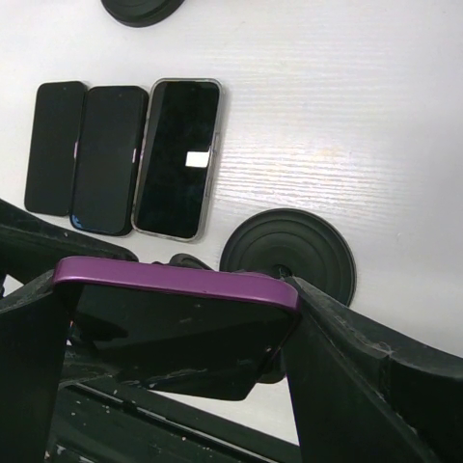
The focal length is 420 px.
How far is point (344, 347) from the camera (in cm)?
8.7
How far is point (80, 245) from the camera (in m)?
0.176
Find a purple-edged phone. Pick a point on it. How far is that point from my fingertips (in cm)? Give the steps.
Where the fingertips would meet: pixel (175, 280), depth: about 14.9 cm
Purple-edged phone: pixel (189, 327), depth: about 12.1 cm
Ahead = object depth - fingertip depth = 12.1 - 14.9 = -2.8 cm
Right of the fingertips: about 0.5 cm
Down from the fingertips: about 1.0 cm
Straight-line distance = sqrt(ahead^2 + right^2 + down^2) = sqrt((-2.8)^2 + 0.5^2 + 1.0^2) = 3.0 cm
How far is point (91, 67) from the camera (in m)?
0.450
